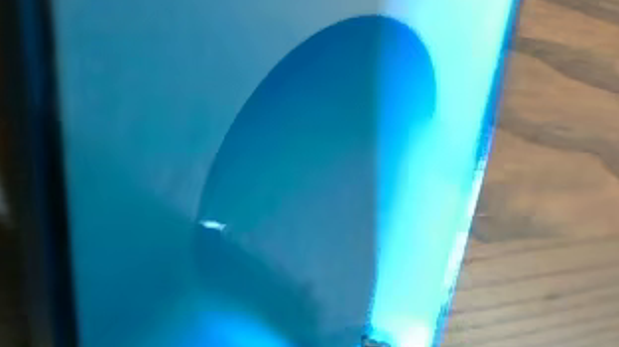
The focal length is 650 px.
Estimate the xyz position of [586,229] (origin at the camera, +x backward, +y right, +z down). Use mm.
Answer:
(-156, 62, 12)

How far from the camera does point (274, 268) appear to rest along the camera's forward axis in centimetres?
9.8

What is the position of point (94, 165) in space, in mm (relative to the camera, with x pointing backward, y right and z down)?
(-76, -26, -1)

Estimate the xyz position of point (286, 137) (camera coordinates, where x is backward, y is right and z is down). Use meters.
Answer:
(-0.090, -0.003, -0.005)

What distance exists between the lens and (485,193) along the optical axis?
0.423 ft

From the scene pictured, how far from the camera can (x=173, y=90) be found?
7.8 centimetres

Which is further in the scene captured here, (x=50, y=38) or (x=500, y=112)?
(x=500, y=112)

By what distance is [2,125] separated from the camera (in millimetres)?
72

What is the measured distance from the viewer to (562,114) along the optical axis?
0.431ft

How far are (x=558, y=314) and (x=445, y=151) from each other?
0.08m

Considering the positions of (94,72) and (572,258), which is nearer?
(94,72)

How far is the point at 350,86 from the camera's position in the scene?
0.09 metres

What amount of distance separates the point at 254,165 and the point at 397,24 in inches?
1.12

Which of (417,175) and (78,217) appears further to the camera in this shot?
(417,175)

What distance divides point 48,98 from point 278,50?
1.17 inches

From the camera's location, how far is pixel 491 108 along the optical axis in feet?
0.38

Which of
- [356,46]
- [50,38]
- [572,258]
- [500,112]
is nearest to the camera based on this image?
[50,38]

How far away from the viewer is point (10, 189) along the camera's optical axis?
76 mm

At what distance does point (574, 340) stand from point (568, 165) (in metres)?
0.06

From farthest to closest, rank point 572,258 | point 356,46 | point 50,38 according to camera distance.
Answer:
point 572,258 > point 356,46 > point 50,38

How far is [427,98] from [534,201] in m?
0.05

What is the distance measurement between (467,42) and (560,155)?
0.05 meters

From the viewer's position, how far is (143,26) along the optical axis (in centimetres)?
7.3
